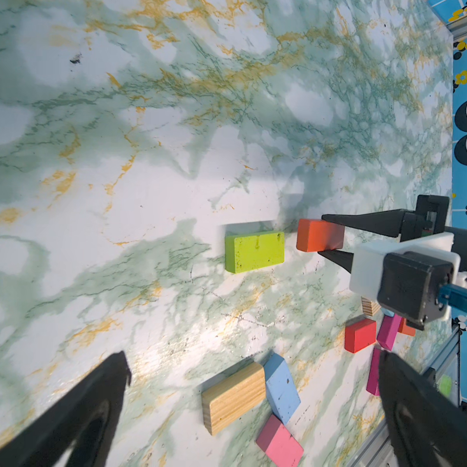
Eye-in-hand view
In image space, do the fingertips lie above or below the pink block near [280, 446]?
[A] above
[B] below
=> A
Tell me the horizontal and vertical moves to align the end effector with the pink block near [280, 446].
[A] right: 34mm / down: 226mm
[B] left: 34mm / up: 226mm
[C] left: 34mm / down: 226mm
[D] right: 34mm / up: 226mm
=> A
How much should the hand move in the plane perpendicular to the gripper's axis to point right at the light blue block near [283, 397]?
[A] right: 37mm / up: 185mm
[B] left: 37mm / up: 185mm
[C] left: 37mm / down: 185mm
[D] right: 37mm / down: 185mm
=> D
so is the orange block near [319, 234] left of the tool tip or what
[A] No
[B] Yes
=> A
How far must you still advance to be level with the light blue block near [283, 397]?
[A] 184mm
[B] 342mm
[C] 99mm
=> C
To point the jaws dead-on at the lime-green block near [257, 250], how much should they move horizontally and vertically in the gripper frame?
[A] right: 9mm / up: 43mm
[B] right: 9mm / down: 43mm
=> B
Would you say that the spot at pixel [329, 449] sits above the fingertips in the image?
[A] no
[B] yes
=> A
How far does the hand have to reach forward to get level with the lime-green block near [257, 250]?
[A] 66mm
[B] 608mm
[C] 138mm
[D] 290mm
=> C
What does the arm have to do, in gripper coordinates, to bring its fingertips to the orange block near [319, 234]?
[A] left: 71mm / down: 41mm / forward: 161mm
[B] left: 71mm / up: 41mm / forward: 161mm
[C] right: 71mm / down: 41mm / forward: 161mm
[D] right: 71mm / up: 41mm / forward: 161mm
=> C
